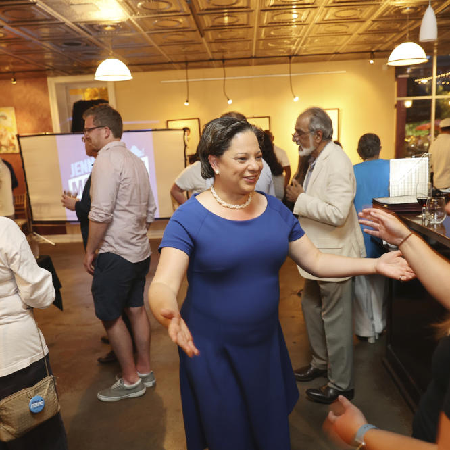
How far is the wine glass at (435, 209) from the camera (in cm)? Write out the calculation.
Endpoints: (436, 196), (436, 224)
Physical size ≈ 16.5 cm
Size in pixels = 224 - 196 = 28 px
Focal length ≈ 410 px
Depth = focal length * physical size / size in pixels = 410 * 16.5 / 28 = 241.6 cm
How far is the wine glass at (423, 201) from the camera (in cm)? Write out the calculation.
Endpoints: (425, 183), (422, 220)
Physical size ≈ 31.7 cm
Size in pixels = sqrt((425 - 422)^2 + (220 - 183)^2) = 37 px
Depth = focal length * physical size / size in pixels = 410 * 31.7 / 37 = 351.3 cm
